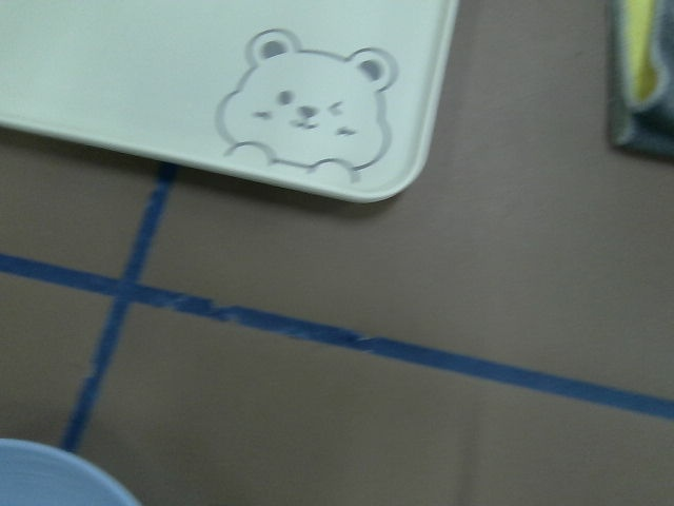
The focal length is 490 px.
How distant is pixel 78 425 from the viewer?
0.245 meters

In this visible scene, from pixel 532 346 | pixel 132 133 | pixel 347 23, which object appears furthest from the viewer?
pixel 347 23

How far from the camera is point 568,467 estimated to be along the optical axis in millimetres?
247

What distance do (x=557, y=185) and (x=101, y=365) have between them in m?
0.272

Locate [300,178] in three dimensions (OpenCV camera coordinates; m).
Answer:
(-0.021, -0.041, 0.277)

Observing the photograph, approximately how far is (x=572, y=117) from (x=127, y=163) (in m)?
0.268

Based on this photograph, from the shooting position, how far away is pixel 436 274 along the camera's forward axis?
0.885 feet

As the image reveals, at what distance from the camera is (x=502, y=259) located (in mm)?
273

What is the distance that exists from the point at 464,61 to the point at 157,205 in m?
0.207

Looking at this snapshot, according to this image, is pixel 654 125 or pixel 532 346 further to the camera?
pixel 654 125

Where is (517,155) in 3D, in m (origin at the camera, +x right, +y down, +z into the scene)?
(0.107, -0.057, 0.291)

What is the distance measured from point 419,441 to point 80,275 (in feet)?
0.657

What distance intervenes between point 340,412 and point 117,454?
0.113 metres

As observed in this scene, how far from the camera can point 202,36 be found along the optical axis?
0.302m

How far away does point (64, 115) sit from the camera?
28.4 cm

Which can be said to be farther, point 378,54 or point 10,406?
point 378,54

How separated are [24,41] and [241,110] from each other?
14.4 cm

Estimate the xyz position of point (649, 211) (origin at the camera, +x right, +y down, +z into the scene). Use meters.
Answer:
(0.182, -0.023, 0.284)

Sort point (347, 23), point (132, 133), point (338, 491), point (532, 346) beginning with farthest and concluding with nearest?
1. point (347, 23)
2. point (132, 133)
3. point (532, 346)
4. point (338, 491)

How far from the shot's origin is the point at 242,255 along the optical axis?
27.0cm

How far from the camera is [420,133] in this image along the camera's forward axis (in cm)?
28.5

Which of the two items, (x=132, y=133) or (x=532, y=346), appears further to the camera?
(x=132, y=133)

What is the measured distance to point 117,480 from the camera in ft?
0.782
